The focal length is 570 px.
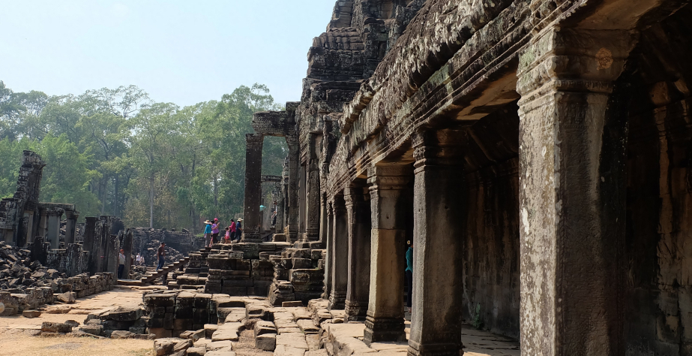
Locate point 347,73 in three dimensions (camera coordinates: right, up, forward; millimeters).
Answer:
(34, 3315, 18145)

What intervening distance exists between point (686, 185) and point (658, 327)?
1.24 m

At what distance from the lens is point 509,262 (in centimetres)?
761

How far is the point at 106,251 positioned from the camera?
27.4 meters

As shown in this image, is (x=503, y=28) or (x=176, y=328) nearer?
(x=503, y=28)

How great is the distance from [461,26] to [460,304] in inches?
93.4

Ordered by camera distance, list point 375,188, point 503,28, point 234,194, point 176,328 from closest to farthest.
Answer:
1. point 503,28
2. point 375,188
3. point 176,328
4. point 234,194

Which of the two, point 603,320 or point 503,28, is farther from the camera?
point 503,28

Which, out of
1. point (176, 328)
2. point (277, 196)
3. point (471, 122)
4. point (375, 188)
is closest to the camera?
point (471, 122)

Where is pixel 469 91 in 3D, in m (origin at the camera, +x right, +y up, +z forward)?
(0.83, 0.58, 3.88)

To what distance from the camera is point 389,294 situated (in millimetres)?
6471

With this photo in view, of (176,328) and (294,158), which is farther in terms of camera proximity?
(294,158)

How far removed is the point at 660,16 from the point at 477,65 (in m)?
1.11

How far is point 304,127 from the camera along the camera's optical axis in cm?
1795

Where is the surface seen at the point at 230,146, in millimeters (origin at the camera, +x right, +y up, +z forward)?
(-9815, 2633, 47631)

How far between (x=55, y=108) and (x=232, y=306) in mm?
64567

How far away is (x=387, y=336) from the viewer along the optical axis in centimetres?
650

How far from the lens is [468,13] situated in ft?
12.2

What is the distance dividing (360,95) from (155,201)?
50532 millimetres

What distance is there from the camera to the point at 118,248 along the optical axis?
27.1m

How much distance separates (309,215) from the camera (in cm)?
1621

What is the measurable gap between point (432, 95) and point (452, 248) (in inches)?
53.3

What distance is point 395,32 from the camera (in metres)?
15.7
